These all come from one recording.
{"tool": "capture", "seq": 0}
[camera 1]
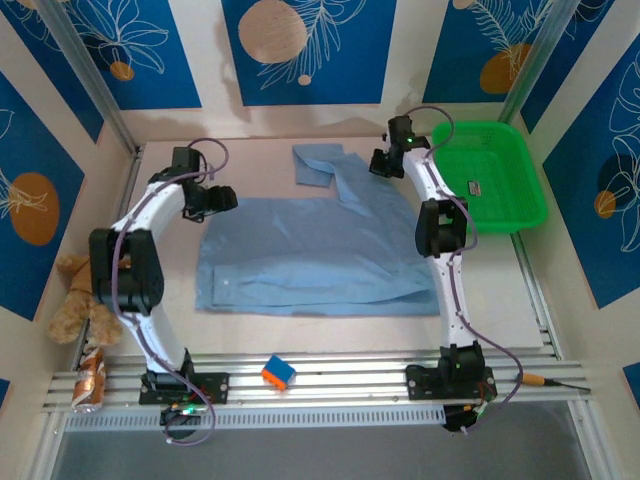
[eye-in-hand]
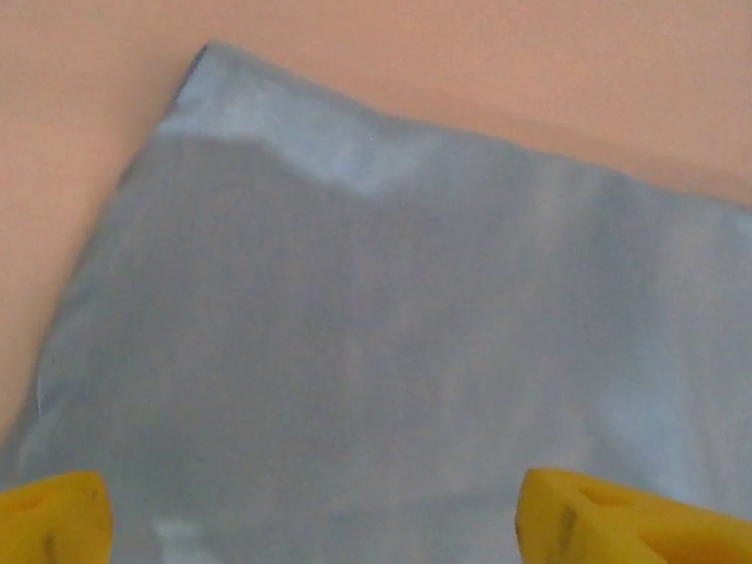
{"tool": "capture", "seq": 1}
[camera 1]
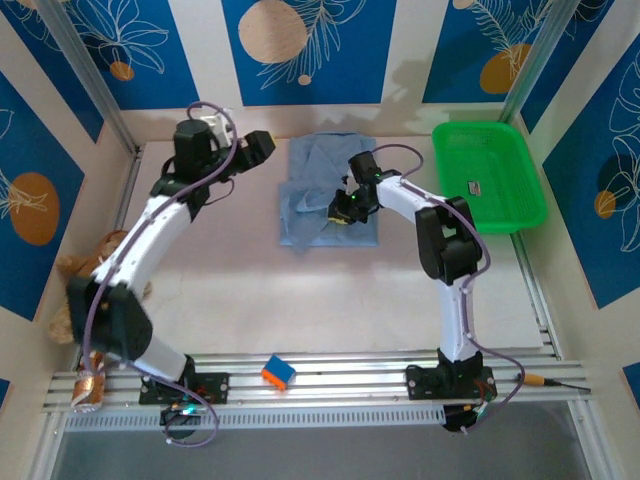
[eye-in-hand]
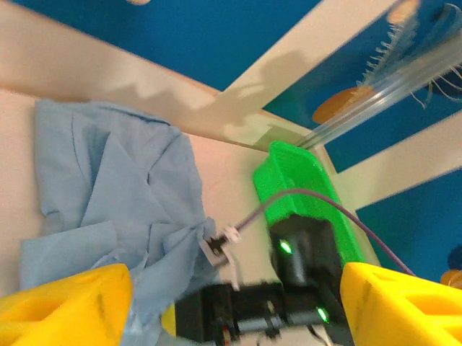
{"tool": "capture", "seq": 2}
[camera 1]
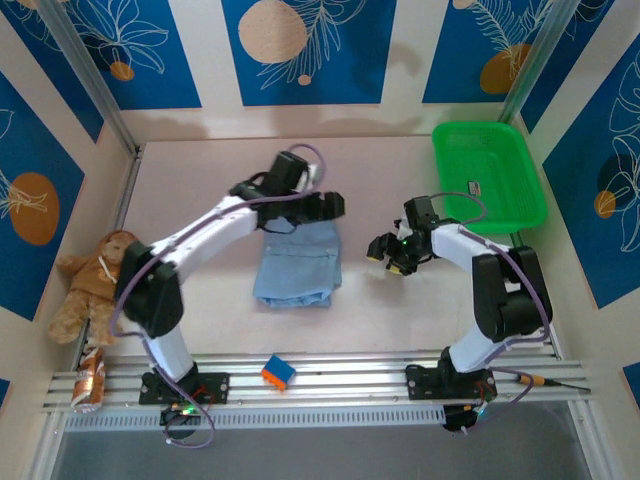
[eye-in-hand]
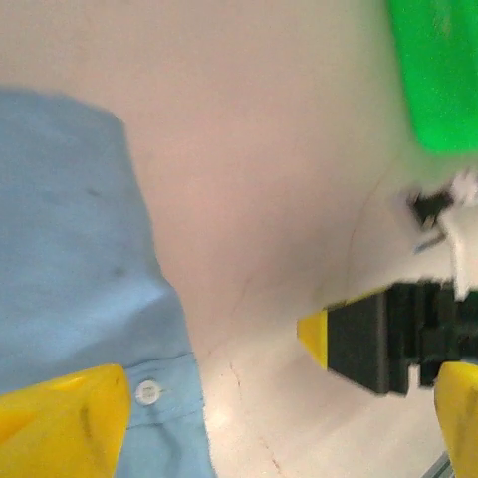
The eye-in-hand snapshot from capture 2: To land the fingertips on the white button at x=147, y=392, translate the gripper 6.4 centimeters left, 7.7 centimeters down and 6.8 centimeters forward.
